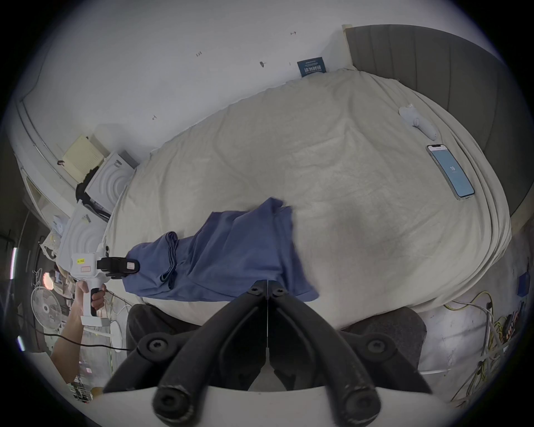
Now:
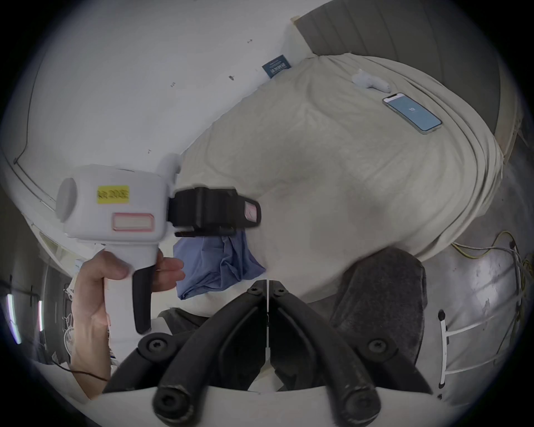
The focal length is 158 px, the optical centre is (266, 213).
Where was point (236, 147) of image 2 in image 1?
[254, 142]
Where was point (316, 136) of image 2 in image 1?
[355, 162]
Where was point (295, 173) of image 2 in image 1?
[325, 200]
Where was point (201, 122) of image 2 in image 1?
[217, 101]
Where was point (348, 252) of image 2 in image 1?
[368, 307]
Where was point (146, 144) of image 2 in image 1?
[153, 110]
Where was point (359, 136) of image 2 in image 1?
[401, 180]
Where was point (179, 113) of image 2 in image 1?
[197, 86]
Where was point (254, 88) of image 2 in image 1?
[282, 82]
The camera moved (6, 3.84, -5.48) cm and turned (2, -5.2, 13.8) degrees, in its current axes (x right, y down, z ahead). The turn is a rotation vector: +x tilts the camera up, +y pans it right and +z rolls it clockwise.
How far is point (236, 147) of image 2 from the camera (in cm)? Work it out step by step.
Match in image 1: (254, 142)
Lens distortion: too large to triangulate
Depth ≈ 50.4 cm
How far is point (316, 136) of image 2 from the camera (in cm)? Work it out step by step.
Match in image 1: (355, 162)
Lens distortion: too large to triangulate
Depth ≈ 31.2 cm
